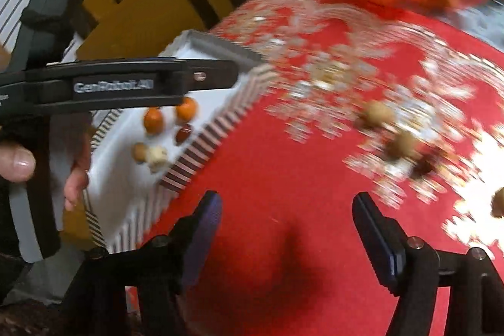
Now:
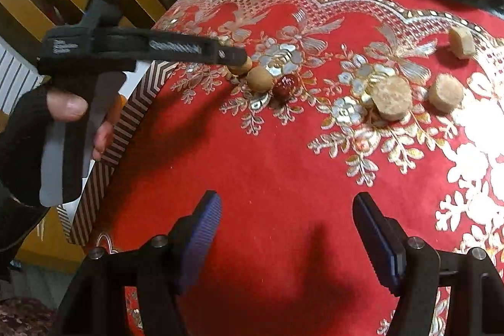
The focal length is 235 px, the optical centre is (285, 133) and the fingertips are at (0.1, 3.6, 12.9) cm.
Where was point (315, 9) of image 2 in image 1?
[444, 64]
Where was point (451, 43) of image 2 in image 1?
out of view
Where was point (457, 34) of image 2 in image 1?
out of view
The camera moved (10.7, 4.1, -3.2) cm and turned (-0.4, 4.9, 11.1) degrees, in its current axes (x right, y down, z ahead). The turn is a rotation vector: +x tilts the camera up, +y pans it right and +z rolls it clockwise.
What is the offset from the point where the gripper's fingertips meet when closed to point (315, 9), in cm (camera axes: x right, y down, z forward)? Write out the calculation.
Same point in image 1: (444, 64)
Lens distortion: too large to triangulate
Depth by eye ~ 25.8 cm
Right of the camera ~ 3.7 cm
Down from the camera ~ -15.2 cm
Offset = (right, down, depth) - fingertips = (3.7, -15.2, 25.8) - (0.1, 3.6, 12.9) = (3.6, -18.8, 12.9) cm
Would the fingertips close on that exact spot? no
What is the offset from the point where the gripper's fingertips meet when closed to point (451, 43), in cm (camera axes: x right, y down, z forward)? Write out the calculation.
Same point in image 1: out of view, so can't triangulate
Depth by eye ~ 16.8 cm
Right of the camera ~ 15.6 cm
Down from the camera ~ -8.5 cm
Offset = (right, down, depth) - fingertips = (15.6, -8.5, 16.8) - (0.1, 3.6, 12.9) = (15.5, -12.1, 3.9) cm
Would the fingertips close on that exact spot? no
